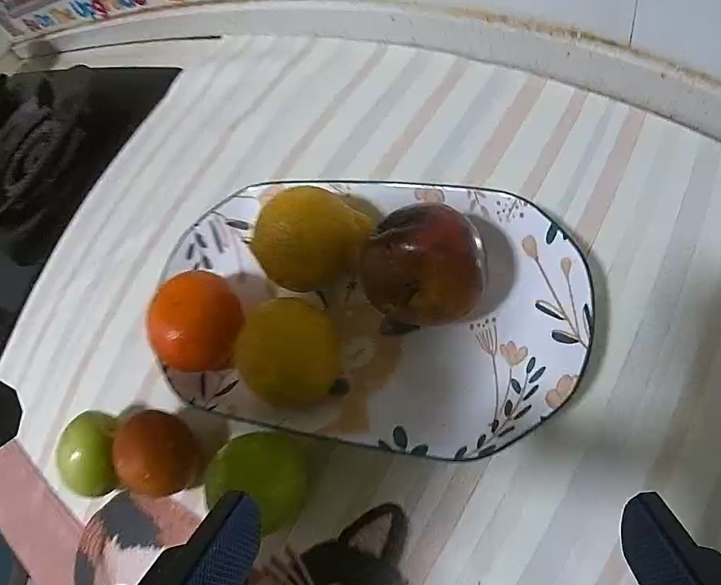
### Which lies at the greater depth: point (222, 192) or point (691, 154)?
That's point (222, 192).

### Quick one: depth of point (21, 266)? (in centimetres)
Its depth is about 45.8 centimetres.

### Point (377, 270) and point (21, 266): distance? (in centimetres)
Looks like 44.8 centimetres.

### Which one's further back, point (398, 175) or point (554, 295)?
Farther: point (398, 175)

